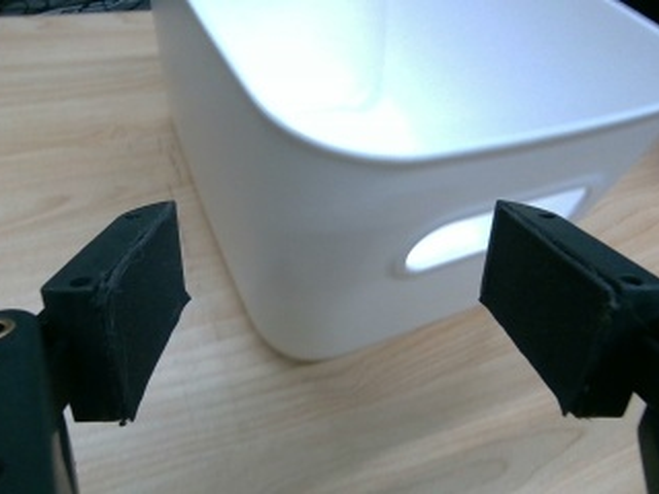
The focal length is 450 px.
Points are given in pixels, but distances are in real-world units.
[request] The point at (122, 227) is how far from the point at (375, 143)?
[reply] Straight line: 27.7 centimeters.
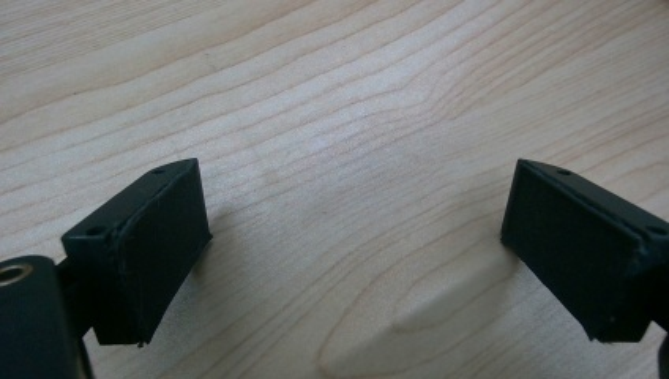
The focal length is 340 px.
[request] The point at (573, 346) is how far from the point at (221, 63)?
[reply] Straight line: 14.3 centimeters.
